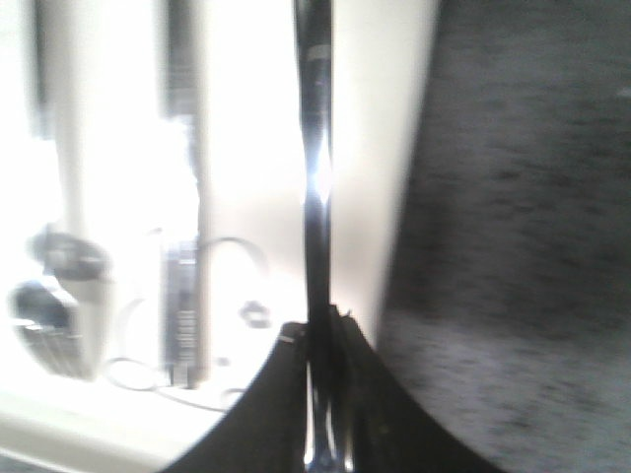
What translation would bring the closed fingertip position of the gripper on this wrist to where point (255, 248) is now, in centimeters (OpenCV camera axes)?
(-2.3, -2.4, 5.1)

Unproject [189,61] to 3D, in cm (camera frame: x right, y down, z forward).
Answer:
(-3.9, -5.2, 15.5)

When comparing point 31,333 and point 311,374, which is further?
point 31,333

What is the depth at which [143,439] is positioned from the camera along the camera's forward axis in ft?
0.64

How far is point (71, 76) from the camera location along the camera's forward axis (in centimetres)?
16.2

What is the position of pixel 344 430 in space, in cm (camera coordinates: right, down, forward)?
(0.6, 3.7, 8.8)

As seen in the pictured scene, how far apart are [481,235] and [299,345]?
0.275 ft

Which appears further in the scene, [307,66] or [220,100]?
[220,100]

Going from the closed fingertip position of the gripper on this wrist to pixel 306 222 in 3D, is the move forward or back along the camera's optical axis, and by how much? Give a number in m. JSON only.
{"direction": "forward", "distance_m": 0.029}

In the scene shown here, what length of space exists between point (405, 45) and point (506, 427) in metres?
0.13

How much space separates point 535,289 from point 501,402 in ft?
0.14

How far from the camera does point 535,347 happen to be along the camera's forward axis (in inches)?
6.41

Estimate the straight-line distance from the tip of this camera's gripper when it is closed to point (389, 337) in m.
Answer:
0.06

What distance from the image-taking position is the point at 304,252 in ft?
0.54

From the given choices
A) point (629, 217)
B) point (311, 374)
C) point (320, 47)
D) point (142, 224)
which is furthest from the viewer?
point (142, 224)

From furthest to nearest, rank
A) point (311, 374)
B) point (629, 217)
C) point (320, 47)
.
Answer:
1. point (629, 217)
2. point (320, 47)
3. point (311, 374)

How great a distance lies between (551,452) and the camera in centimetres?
17.1

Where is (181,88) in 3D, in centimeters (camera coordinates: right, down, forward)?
(-4.2, -4.4, 15.7)

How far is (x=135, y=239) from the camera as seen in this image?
17.4 centimetres

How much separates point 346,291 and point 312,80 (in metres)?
0.07

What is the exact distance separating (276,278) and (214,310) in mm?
27

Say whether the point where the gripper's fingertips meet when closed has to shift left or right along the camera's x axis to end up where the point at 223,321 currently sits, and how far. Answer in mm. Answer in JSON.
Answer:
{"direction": "left", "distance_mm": 35}

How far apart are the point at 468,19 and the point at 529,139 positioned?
0.04m

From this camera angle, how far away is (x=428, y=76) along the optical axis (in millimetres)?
147

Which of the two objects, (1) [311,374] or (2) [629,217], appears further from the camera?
(2) [629,217]

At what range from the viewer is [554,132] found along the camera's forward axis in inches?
5.74

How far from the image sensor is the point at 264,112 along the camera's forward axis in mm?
156
